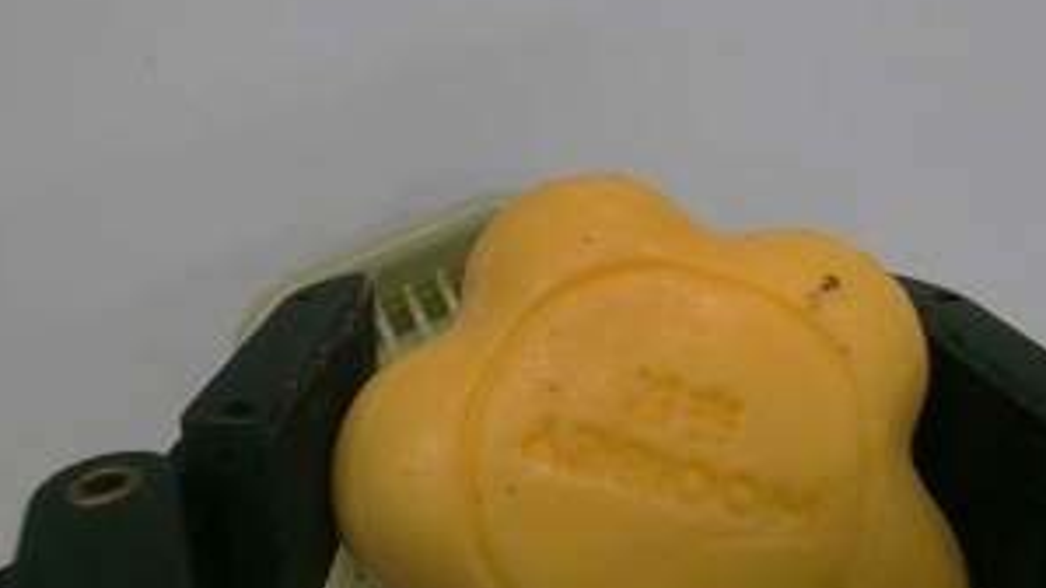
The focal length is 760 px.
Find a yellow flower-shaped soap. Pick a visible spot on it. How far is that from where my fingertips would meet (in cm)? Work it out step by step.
Where the fingertips would meet: pixel (600, 330), depth ≈ 11.4 cm
Yellow flower-shaped soap: pixel (631, 491), depth ≈ 6.6 cm
Forward = object depth - fingertip depth = 6.6 - 11.4 = -4.8 cm
Right of the fingertips ≈ -0.1 cm
Down from the fingertips ≈ 1.1 cm
Straight-line distance = √(forward² + right² + down²) = √((-4.8)² + (-0.1)² + 1.1²) = 4.9 cm
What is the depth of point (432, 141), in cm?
23.1
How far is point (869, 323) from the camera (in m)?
0.074
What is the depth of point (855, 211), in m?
0.218
